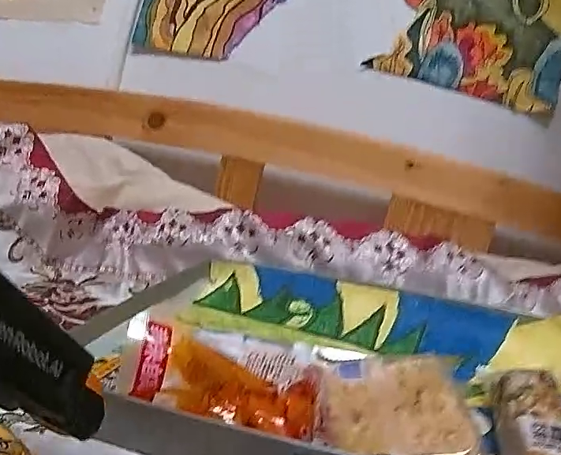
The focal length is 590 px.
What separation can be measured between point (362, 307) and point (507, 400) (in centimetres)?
18.5

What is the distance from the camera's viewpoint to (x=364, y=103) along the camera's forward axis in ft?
2.274

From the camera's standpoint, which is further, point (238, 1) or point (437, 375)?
point (238, 1)

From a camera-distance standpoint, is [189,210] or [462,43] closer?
[189,210]

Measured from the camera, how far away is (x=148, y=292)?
1.466 ft

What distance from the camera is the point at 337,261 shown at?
21.07 inches

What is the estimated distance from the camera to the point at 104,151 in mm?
643

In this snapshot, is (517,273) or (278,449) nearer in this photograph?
(278,449)

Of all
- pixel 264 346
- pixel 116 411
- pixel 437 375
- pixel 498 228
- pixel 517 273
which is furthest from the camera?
pixel 498 228

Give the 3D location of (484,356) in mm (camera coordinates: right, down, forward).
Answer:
(157, 96, 429)

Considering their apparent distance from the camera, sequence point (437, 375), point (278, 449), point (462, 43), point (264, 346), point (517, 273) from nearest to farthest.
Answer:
1. point (278, 449)
2. point (437, 375)
3. point (264, 346)
4. point (517, 273)
5. point (462, 43)

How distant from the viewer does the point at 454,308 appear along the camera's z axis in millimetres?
468

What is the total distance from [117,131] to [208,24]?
0.177 meters

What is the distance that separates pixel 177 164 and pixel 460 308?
35.2 centimetres

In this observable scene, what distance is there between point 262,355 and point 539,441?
18.1cm

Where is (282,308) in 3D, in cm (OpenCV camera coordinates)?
(0.2, 6.8, 49.3)

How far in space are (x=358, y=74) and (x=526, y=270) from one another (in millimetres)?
301

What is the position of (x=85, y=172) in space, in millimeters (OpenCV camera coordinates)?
(-208, -66, 613)

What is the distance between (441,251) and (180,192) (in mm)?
273

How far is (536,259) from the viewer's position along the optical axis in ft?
2.017

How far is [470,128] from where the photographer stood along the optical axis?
67.8 cm

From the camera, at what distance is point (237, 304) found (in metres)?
0.503

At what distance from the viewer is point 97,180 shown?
2.017 feet
